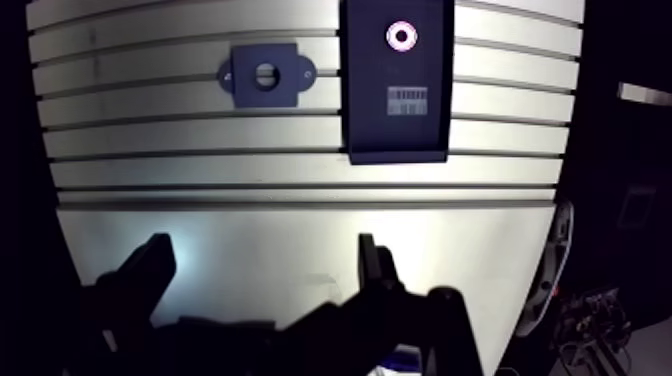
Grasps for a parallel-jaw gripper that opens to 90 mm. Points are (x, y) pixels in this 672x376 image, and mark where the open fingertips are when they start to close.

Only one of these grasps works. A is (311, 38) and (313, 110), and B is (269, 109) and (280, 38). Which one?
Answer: B

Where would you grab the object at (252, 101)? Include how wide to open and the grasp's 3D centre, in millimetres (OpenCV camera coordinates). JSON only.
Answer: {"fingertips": [[266, 37], [268, 109]], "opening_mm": 90, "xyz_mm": [-78, -150, 440]}

